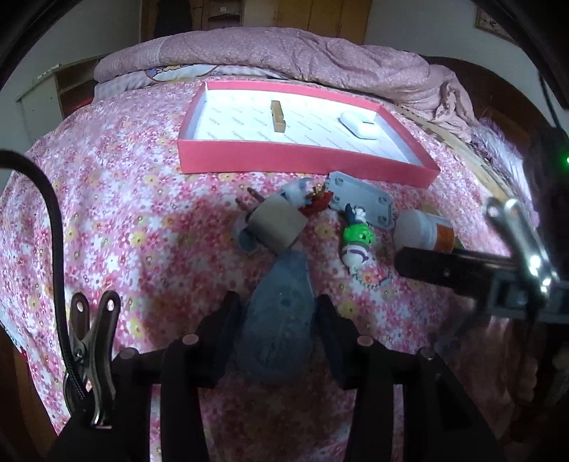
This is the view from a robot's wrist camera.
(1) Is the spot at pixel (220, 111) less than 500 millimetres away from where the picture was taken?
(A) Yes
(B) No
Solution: A
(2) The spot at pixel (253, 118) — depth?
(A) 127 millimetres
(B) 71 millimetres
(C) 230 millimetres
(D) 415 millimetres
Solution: C
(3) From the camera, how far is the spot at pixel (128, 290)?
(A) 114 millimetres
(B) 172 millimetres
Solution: A
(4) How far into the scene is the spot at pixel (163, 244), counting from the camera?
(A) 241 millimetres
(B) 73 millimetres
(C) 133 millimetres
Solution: C
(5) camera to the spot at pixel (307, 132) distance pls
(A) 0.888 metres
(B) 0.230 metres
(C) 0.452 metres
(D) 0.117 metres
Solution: B
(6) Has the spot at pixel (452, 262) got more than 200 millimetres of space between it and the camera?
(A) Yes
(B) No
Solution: B
